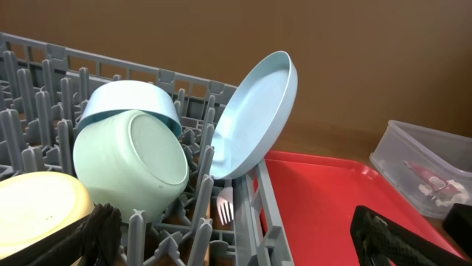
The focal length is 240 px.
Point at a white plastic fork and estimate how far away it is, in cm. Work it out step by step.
Pixel: (226, 207)
Endpoints: (224, 188), (225, 224)
Size in the image = sqrt((225 - 224)^2 + (224 - 188)^2) = 36 px
Actual size ≈ 4.6 cm
Depth = focal length * actual size / size in the image = 240 * 4.6 / 36 = 30.7 cm
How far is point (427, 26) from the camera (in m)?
0.58
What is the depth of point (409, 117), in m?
0.73
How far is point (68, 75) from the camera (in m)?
0.40
